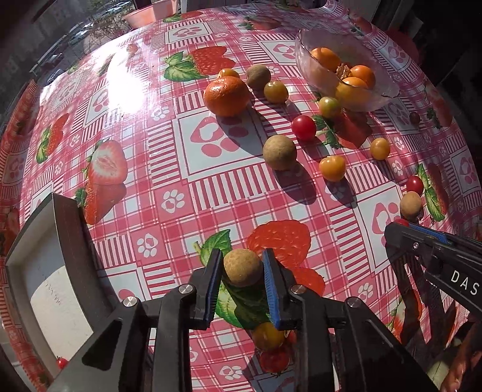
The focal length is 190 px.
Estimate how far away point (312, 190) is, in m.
0.140
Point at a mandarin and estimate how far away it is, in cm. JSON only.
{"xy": [226, 96], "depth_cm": 12.6}
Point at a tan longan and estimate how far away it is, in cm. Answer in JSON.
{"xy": [242, 267], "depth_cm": 10.5}
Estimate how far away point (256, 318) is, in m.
0.119
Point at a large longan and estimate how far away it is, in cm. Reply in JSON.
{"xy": [279, 152], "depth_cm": 12.1}
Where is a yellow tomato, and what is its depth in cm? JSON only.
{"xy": [267, 335], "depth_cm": 10.2}
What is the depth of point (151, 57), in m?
0.180
